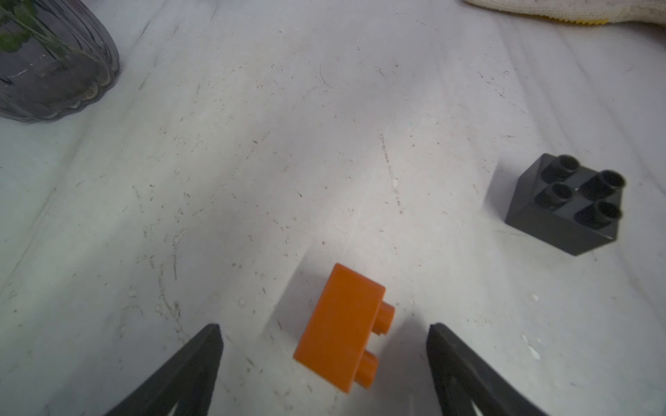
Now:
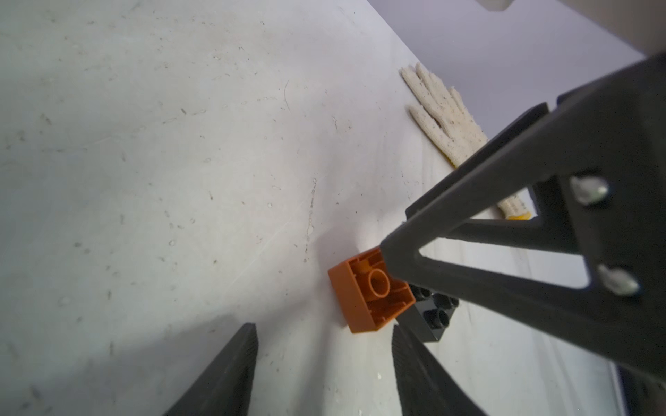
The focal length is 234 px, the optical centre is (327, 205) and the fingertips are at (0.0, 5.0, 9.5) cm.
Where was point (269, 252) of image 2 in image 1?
[364, 218]
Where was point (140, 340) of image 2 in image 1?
[295, 316]
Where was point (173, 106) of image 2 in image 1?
[247, 142]
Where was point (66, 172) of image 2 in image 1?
[209, 222]
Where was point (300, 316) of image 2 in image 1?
[416, 262]
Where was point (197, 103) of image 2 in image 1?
[261, 130]
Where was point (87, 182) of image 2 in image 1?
[221, 222]
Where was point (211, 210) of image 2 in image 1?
[304, 205]
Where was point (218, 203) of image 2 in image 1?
[306, 197]
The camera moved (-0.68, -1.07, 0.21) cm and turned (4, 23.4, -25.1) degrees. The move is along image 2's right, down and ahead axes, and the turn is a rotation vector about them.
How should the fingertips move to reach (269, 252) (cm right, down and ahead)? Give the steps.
Match in image 1: (364, 218)
Lens distortion: small, but non-square pixels can throw off triangulation
Depth ≈ 12.0 cm
Right of the camera = (x - centre x) · depth / focal length = (269 - 327) · 12.0 / 234 = -3.0 cm
Down from the camera = (y - centre y) · depth / focal length = (252 - 205) · 12.0 / 234 = 2.4 cm
Offset = (right, down, depth) - fingertips = (-3.0, 2.4, 12.0) - (0.0, 5.0, 9.5) = (-3.0, -2.6, 2.5) cm
Between the fingers? no
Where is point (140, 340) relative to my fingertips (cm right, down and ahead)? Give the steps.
Match in image 1: (295, 316)
Lens distortion: small
Corrected for the turn = (295, 316) rotated by (-4, -23.4, 25.1) degrees = (120, 308)
Disparity in y = 308 - 340 = -32 px
Pixels from centre = 308 - 205 = 103 px
Depth = (focal length · move down - pixels from centre · move ahead) / disparity = (234 · (-1.07) - 103 · 0.21) / (-32) = (-250.38 - 21.63) / (-32) = -272.01 / (-32) = 8.5 cm
Right of the camera ≈ -6.8 cm
Down from the camera ≈ 4.6 cm
Offset = (right, down, depth) - fingertips = (-6.8, 4.6, 8.5) - (0.0, 5.0, 9.5) = (-6.8, -0.4, -1.0) cm
Between the fingers? no
